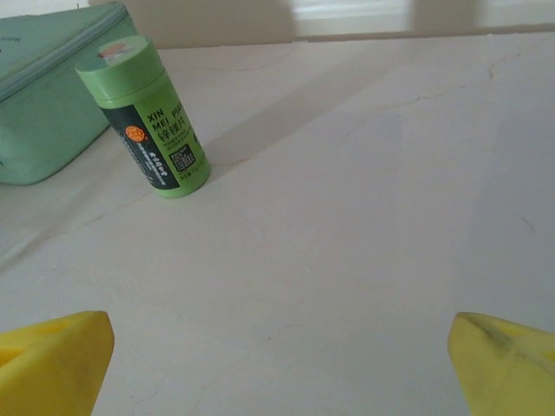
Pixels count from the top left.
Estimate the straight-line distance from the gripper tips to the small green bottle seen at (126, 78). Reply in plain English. 17.9 cm from the fingertips.
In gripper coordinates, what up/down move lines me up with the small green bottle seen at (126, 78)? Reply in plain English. Move 5.1 cm up.
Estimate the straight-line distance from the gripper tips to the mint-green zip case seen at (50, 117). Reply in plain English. 33.0 cm from the fingertips.
